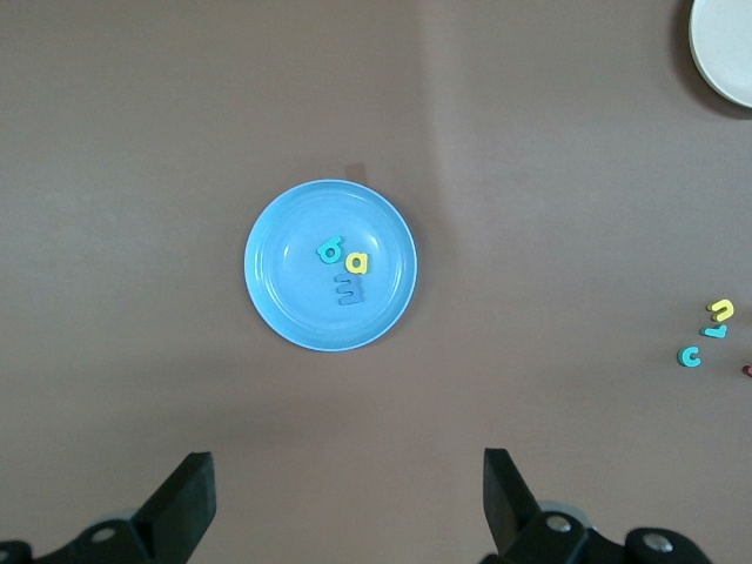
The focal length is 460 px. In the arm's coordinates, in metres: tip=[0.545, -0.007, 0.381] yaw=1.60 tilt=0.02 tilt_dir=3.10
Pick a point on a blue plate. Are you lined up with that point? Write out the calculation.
Blue plate: pixel (320, 311)
Where the gripper would land: (371, 319)
Offset right in the picture ≈ -0.061 m
Offset up in the picture ≈ 0.009 m
Picture right, in the arm's axes = (cos(yaw), sin(yaw)) = (cos(1.60), sin(1.60)) = (-0.029, 1.000)
Picture up, in the arm's axes = (-sin(yaw), cos(yaw)) = (-1.000, -0.029)
Move = offset right × picture right + offset up × picture up = -0.061 × (-0.029, 1.000) + 0.009 × (-1.000, -0.029) = (-0.007, -0.061) m
Target = tip + move = (0.545, -0.007) + (-0.007, -0.061) = (0.538, -0.068) m
Distance to move = √((-0.007)² + (-0.061)²) = 0.061 m
Lined up (within 0.02 m)? 0.061 ≥ 0.02, so no
